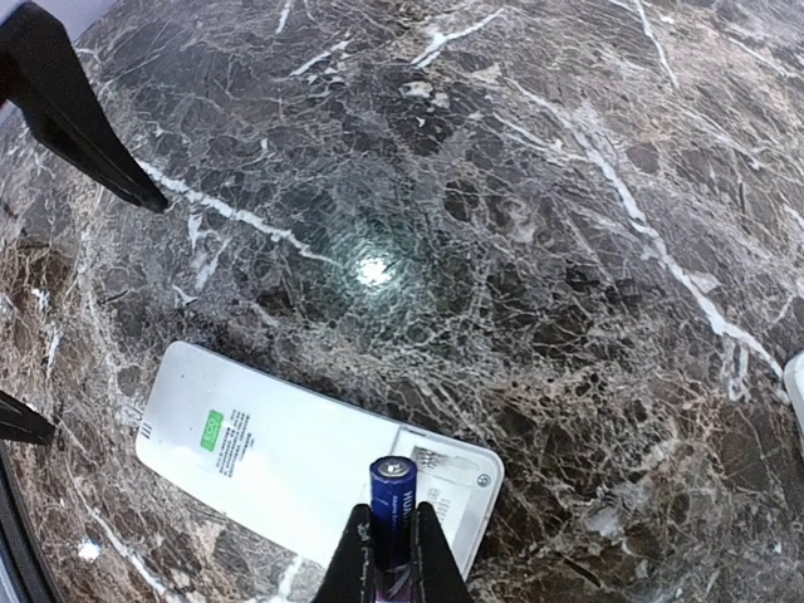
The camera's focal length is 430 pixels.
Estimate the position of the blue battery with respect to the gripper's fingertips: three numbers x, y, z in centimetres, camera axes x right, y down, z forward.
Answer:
[0.0, -1.7, -0.8]
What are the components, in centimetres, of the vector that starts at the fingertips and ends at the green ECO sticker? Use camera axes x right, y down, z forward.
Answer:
[-6.3, -0.9, 5.1]
